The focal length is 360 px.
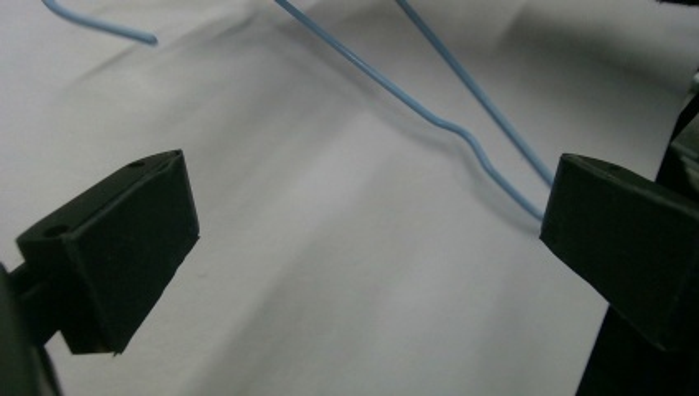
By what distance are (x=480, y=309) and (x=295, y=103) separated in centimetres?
13.8

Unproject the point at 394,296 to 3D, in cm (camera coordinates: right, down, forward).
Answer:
(1.9, 4.2, 15.4)

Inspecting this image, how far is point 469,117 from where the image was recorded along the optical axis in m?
0.208

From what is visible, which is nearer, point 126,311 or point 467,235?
point 126,311

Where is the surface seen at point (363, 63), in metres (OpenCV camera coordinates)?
(0.008, -0.081, 0.216)

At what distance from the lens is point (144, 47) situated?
200 mm

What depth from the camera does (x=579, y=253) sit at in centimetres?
8.1

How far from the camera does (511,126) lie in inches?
8.23

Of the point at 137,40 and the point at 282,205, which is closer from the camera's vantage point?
the point at 282,205

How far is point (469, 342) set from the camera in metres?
0.148

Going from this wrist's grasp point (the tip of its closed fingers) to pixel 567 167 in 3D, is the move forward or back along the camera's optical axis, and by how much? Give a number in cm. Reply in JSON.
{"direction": "back", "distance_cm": 2.5}

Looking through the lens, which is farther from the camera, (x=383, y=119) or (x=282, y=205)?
(x=383, y=119)

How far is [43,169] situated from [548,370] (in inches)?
9.27

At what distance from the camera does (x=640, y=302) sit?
0.220 feet

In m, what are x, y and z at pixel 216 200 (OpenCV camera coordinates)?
(-0.061, 0.001, 0.163)

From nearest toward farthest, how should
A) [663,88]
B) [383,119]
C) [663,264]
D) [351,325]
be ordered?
[663,264] < [351,325] < [383,119] < [663,88]

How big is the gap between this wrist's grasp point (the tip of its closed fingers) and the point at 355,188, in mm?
68

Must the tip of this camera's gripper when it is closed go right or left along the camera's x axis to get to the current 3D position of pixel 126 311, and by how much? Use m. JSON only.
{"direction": "left", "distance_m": 0.044}

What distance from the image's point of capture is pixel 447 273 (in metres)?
0.162

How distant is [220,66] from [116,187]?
6.12 inches

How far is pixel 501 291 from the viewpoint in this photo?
0.528ft

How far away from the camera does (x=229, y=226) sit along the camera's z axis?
15.8 cm

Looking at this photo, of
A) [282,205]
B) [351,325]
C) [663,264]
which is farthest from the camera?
[282,205]

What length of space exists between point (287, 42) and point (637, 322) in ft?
0.694

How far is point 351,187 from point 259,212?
4.5 cm

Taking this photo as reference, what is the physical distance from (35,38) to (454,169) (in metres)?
0.236

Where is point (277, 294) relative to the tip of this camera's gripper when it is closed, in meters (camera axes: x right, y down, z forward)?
(-0.034, 0.044, 0.040)
